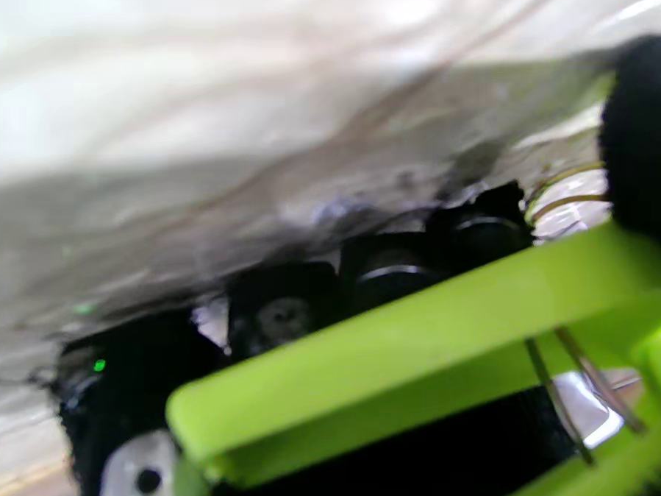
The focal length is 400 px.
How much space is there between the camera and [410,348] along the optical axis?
6.7 centimetres

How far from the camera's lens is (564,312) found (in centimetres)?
6.2

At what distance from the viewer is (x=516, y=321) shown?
2.50 inches

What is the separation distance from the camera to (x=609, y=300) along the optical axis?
6.2 cm

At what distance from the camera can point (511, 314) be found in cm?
6.4

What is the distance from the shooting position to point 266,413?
0.233 ft
